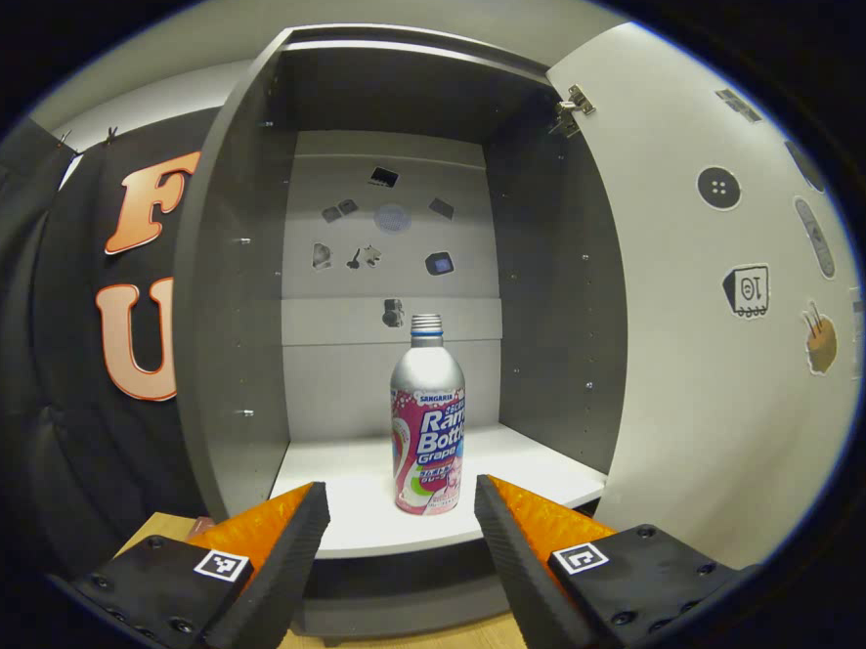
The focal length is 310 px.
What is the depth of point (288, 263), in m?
0.453
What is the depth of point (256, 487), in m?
0.238
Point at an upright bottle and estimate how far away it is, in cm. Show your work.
Location: (429, 416)
Opposite edges: (390, 414), (464, 414)
Span in the image = 464 - 390 = 74 px
Physical span: about 6.0 cm
Depth = focal length * physical span / span in the image = 310 * 6.0 / 74 = 25.1 cm
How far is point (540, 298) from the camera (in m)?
0.386
